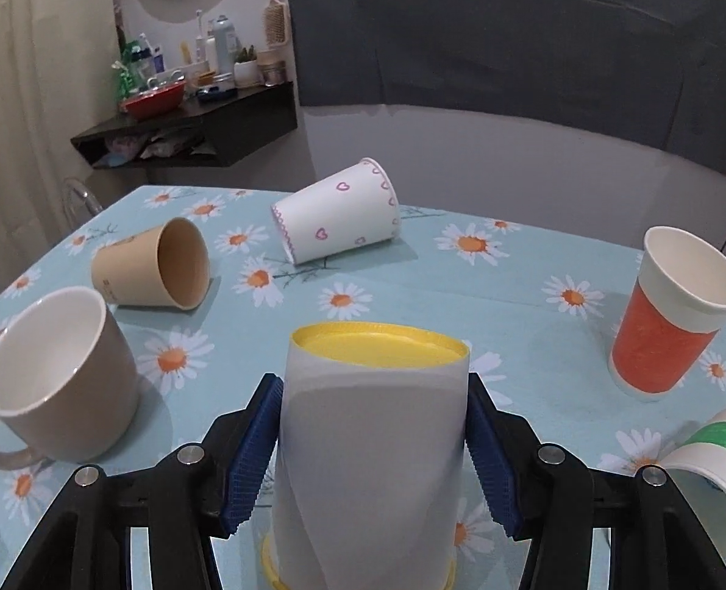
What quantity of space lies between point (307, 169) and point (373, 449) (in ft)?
3.312

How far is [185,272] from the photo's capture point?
0.909 feet

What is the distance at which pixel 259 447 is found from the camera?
88 millimetres

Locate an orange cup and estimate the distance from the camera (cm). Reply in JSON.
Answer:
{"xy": [672, 310], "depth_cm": 14.0}

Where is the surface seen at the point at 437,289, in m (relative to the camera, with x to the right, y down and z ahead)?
(0.056, -0.004, 0.280)

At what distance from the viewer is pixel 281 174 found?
1047 mm

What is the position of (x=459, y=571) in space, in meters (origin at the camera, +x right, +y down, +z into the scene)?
(0.042, 0.121, 0.128)

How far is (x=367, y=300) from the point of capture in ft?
0.892

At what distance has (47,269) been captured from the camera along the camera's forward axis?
1.115 feet

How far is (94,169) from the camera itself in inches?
37.08

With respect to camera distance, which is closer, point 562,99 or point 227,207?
point 227,207

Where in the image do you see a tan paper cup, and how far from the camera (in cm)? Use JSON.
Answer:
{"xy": [154, 267], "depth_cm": 22.9}

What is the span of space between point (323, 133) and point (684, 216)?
95.8 cm

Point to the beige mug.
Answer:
(56,377)

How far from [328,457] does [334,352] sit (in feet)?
0.089

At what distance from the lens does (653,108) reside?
55.3 cm

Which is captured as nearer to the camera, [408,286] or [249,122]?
[408,286]

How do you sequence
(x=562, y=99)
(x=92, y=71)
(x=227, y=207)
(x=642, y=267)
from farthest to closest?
(x=92, y=71) > (x=562, y=99) > (x=227, y=207) > (x=642, y=267)

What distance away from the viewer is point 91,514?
0.050 metres

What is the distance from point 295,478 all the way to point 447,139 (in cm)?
85.5
